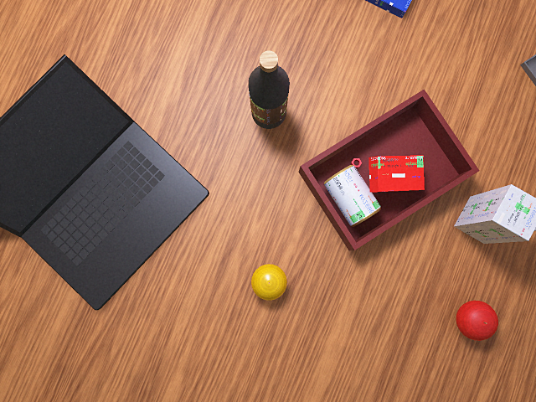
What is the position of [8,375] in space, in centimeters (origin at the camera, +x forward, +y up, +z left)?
(106.4, -36.2, 53.8)

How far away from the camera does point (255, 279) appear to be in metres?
1.028

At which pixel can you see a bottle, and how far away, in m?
(269,91), 0.906 m

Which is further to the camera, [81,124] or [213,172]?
[213,172]

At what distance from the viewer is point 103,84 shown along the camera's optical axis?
1131 mm

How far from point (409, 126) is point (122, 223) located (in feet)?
2.130

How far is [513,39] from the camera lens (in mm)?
1140

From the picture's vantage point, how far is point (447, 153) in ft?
3.597

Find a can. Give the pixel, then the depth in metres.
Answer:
(352, 195), 1.027 metres

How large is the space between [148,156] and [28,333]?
1.470 feet

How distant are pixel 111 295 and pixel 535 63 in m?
1.045

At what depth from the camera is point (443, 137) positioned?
3.514 ft

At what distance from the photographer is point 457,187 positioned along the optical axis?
1.105m

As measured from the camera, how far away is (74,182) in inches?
43.10

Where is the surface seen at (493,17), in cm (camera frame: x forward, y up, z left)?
(114.6, 41.0, -50.4)

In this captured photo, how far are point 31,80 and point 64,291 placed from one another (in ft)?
1.538

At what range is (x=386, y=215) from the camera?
1096 mm
